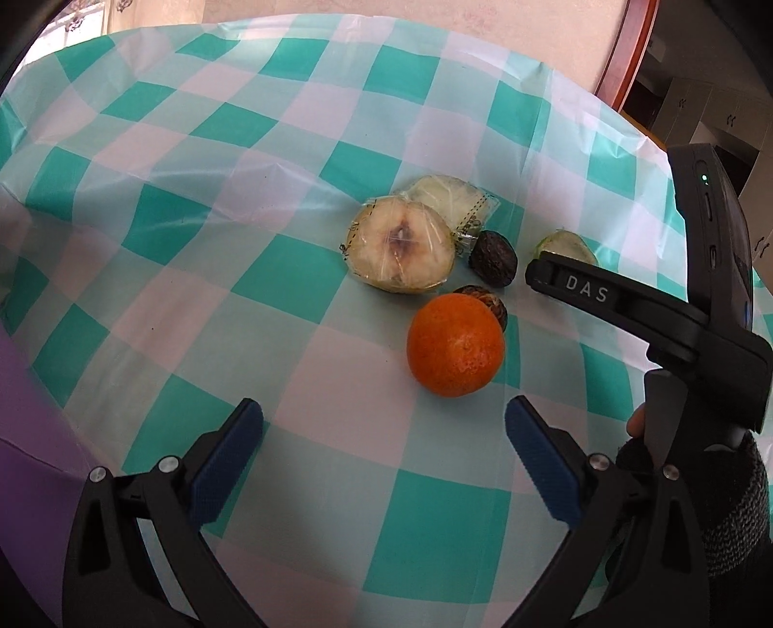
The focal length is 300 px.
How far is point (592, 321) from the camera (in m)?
0.203
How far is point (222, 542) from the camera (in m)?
0.078
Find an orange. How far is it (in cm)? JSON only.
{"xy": [454, 349], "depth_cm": 11.5}
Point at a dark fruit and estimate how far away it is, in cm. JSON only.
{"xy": [492, 258], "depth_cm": 18.6}
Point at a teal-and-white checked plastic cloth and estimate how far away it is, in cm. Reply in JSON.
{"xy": [186, 177], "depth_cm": 15.3}
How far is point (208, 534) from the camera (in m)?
0.078
